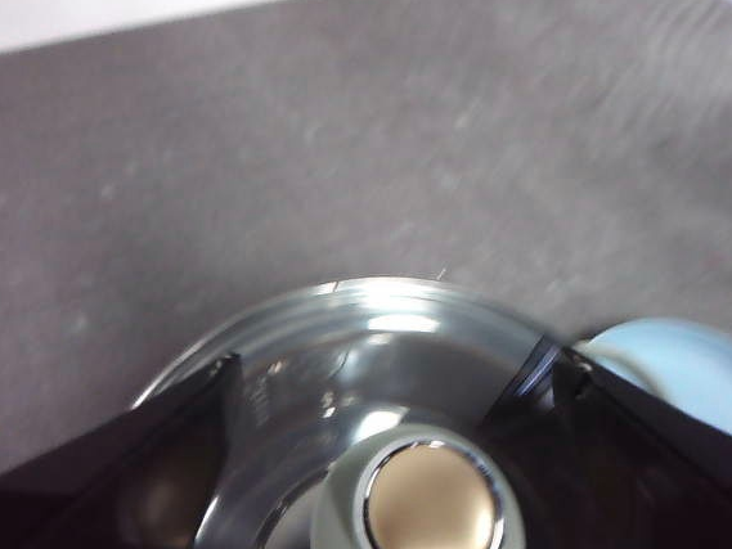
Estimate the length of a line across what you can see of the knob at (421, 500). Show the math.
Actual size ~ 3.8 cm
Opposite edges: (367, 500), (494, 500)
Apparent size = 494 - 367 = 127 px
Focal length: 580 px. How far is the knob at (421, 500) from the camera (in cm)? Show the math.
Depth = focal length * actual size / apparent size = 580 * 3.8 / 127 = 17.4 cm
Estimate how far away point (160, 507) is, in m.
0.095
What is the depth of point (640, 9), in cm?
76.8
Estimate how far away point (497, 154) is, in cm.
56.6
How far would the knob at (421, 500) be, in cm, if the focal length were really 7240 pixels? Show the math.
Depth = focal length * actual size / apparent size = 7240 * 3.8 / 127 = 216.6 cm
